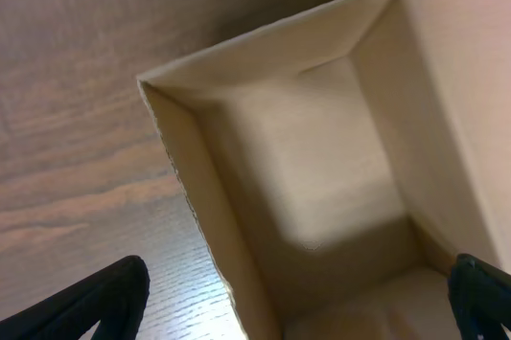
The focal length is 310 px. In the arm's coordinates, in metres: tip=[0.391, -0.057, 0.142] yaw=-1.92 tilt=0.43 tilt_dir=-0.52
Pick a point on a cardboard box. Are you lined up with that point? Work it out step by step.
Cardboard box: at (296, 113)
Spot straight below the gripper: (280, 209)
Offset right in the picture ~ 0.012 m
Offset up in the picture ~ 0.077 m
Picture right, in the arm's axes = (cos(yaw), sin(yaw)) = (cos(-1.92), sin(-1.92)) = (-0.342, -0.940)
Picture up, in the arm's axes = (-sin(yaw), cos(yaw)) = (0.940, -0.342)
Move = offset right * picture right + offset up * picture up = 0.012 * (-0.342, -0.940) + 0.077 * (0.940, -0.342) = (0.068, -0.038) m
New position = tip + move = (0.391, -0.057) + (0.068, -0.038) = (0.459, -0.095) m
Length of the move = sqrt(0.068**2 + (-0.038)**2) = 0.078 m
Lined up (within 0.02 m)? 0.078 >= 0.02, so no
